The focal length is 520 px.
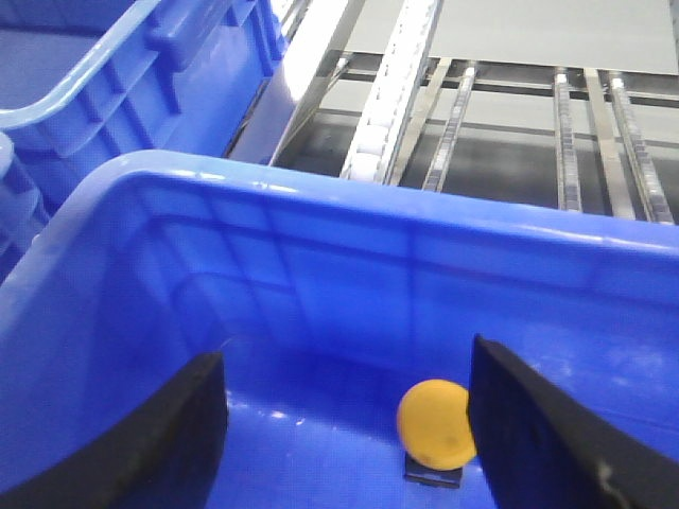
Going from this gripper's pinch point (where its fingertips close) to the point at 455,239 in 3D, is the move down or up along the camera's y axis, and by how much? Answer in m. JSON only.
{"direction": "up", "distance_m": 0.034}

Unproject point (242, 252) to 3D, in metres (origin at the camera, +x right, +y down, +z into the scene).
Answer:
(-0.050, 0.005, 0.258)

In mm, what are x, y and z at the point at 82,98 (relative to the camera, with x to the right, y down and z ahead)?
(-138, -77, 276)

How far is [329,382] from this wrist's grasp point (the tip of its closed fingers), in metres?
0.214

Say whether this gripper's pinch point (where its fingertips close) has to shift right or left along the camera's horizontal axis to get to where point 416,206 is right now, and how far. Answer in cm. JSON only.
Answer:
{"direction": "right", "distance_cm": 2.7}

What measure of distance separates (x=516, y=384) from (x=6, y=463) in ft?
0.636

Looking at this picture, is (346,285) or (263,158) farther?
(263,158)

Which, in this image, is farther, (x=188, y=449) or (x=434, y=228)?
(x=434, y=228)

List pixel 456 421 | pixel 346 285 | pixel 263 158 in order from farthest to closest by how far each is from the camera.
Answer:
pixel 263 158
pixel 346 285
pixel 456 421

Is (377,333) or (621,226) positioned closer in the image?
(621,226)

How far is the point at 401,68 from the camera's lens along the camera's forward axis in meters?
0.505

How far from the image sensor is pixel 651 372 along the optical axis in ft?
0.777

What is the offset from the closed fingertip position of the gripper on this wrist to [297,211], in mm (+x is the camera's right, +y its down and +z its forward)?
(-20, -45, 98)

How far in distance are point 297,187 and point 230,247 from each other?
6.4cm

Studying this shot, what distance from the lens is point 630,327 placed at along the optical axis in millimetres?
214

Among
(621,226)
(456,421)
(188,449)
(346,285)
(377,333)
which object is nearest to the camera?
(188,449)

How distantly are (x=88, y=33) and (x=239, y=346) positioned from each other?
43.2 centimetres

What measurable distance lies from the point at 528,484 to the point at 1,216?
260 mm

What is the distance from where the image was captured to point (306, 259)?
24.4 centimetres

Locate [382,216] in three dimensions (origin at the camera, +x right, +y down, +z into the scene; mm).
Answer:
(15, -10, 202)

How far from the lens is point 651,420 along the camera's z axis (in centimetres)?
27.3

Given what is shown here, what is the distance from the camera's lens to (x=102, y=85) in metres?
0.290

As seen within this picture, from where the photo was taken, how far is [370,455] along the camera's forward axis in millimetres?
295

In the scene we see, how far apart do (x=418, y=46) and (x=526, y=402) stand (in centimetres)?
49.4

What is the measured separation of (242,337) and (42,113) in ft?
0.568

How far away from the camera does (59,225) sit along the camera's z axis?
21.5 centimetres

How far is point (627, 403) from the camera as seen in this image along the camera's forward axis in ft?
0.874
